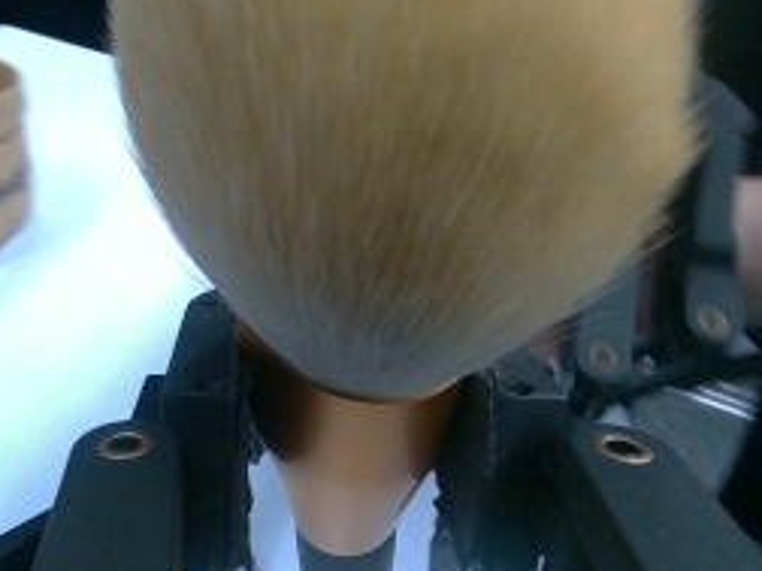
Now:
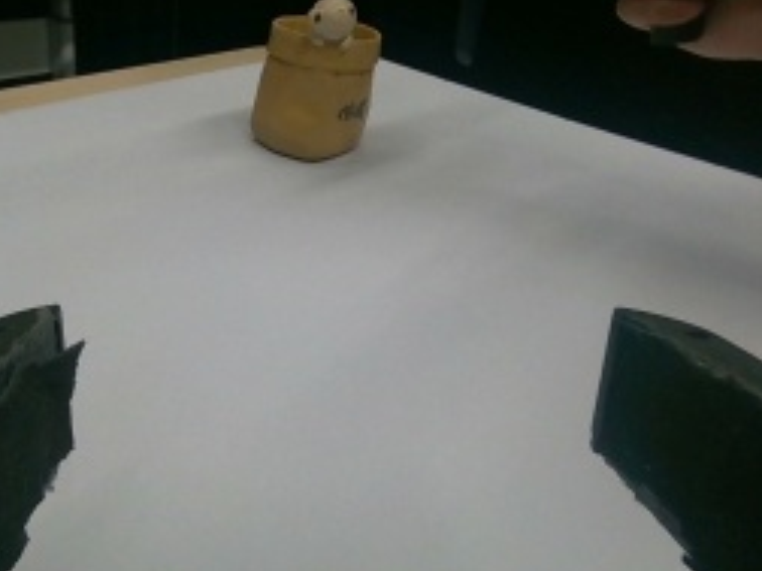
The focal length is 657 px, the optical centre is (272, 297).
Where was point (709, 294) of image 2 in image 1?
hidden
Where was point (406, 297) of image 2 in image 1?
hidden
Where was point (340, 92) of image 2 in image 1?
out of view
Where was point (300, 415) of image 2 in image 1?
out of view
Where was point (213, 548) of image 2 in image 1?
out of view
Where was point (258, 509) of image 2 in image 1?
out of view
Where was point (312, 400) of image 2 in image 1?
out of view
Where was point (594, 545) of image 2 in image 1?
out of view
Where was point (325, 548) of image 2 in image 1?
out of view
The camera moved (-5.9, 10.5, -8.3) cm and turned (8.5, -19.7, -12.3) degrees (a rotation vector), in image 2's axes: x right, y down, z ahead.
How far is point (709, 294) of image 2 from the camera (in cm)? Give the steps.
Match in image 1: hidden, so can't triangulate
Depth ≈ 35.5 cm
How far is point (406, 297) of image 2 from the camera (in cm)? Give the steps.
Match in image 1: hidden, so can't triangulate
Depth ≈ 31.3 cm
